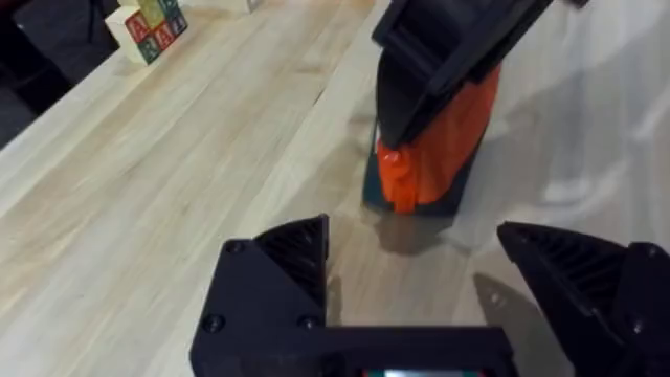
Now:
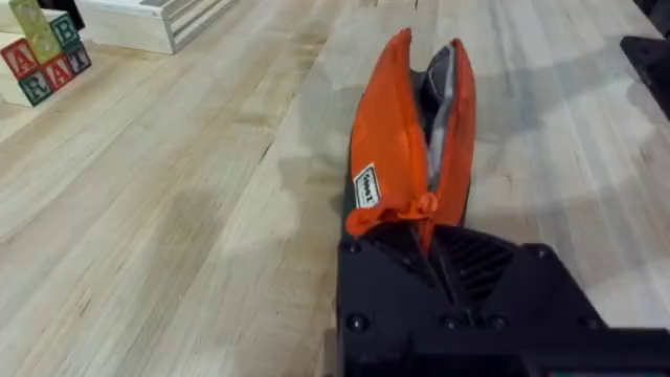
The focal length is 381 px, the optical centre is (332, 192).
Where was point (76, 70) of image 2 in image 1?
[177, 32]
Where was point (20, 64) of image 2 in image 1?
[137, 31]
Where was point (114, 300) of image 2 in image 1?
[204, 204]
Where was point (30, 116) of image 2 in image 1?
[147, 72]
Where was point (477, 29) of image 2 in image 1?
out of view
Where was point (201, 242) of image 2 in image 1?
[264, 167]
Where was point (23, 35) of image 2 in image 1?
[139, 7]
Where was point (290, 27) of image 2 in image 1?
out of view
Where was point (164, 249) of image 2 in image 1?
[238, 172]
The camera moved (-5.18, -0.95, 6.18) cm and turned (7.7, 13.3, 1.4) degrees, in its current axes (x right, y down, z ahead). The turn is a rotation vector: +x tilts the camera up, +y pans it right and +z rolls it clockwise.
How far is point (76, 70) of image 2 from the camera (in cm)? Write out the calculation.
Match in image 1: (177, 32)
Lens distortion: small
Without the rotation = (177, 32) rotated by (-7.7, -13.3, -1.4) degrees = (68, 78)
Disparity in x = 68 - 76 = -8 px, too small to triangulate
Depth by eye ≈ 41.8 cm
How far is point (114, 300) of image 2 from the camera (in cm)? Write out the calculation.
Match in image 1: (204, 204)
Lens distortion: small
Without the rotation = (204, 204) rotated by (-7.7, -13.3, -1.4) degrees = (93, 265)
Disparity in y = 265 - 300 = -35 px
Pixels from centre = 265 - 192 = 73 px
Depth = (focal length × move down - pixels from centre × move ahead) / disparity = (381 × (-0.95) - 73 × 6.18) / (-35) = (-361.95 - 451.14) / (-35) = -813.09 / (-35) = 23.2 cm
